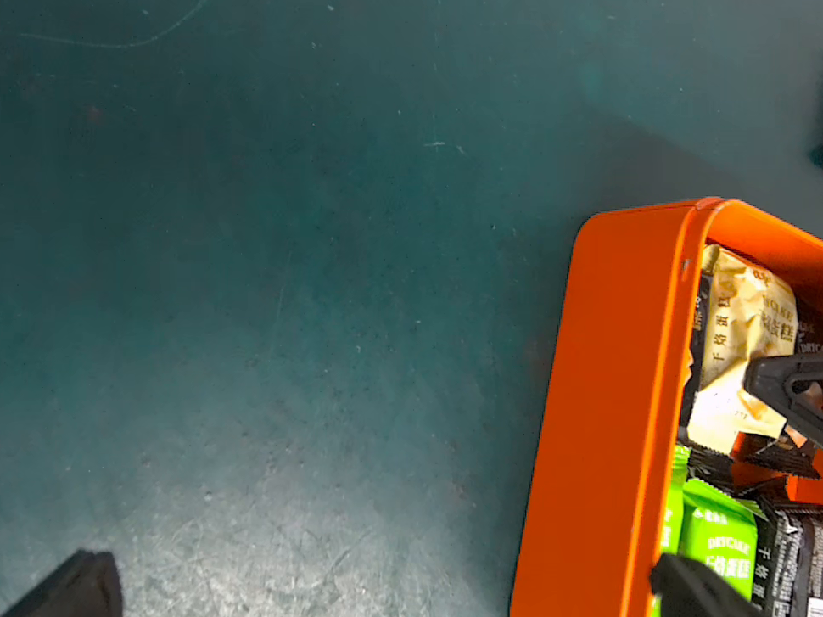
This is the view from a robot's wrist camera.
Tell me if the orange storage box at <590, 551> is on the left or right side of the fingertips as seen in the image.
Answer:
Right
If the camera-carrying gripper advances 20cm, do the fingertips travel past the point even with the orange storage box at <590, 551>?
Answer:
Yes
